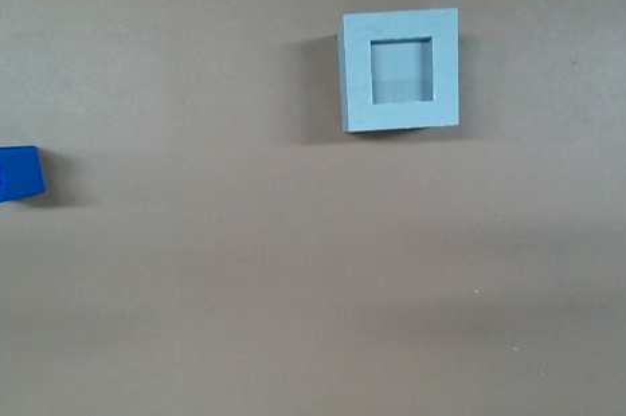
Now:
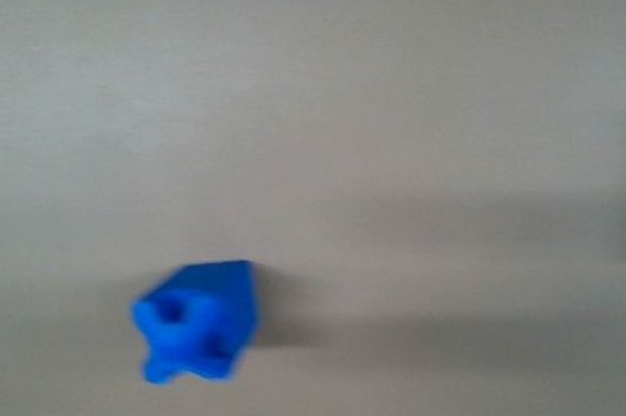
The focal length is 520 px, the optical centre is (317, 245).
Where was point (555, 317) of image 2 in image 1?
[241, 182]
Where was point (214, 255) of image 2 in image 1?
[12, 142]
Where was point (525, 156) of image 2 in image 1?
[212, 74]
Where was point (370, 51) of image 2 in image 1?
[107, 3]
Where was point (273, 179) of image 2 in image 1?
[49, 89]
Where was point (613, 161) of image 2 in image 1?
[268, 78]
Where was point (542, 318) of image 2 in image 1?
[232, 183]
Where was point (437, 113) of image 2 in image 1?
[153, 45]
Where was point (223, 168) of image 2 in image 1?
[15, 81]
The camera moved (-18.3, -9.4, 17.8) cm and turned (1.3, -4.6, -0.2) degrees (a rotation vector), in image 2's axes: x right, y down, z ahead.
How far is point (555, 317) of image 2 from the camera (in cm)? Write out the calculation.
In image 1: (241, 182)
Lens distortion: small
With the camera's turn undone = (241, 182) rotated by (-1.3, 4.6, 0.2) degrees = (284, 194)
Disparity in x = 284 - 555 = -271 px
Pixels from centre = 284 - 317 = -33 px
Depth = (focal length * move right - pixels from centre * move ahead) / disparity = (520 * (-18.3) - (-33) * 17.8) / (-271) = (-9516 - (-587.4)) / (-271) = -8928.6 / (-271) = 32.9 cm
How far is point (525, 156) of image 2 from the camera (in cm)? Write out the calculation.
In image 1: (212, 74)
Lens distortion: small
With the camera's turn undone = (212, 74) rotated by (-1.3, 4.6, 0.2) degrees = (256, 89)
Disparity in x = 256 - 525 = -269 px
Pixels from centre = 256 - 317 = -61 px
Depth = (focal length * move right - pixels from centre * move ahead) / disparity = (520 * (-18.3) - (-61) * 17.8) / (-269) = (-9516 - (-1085.8)) / (-269) = -8430.2 / (-269) = 31.3 cm
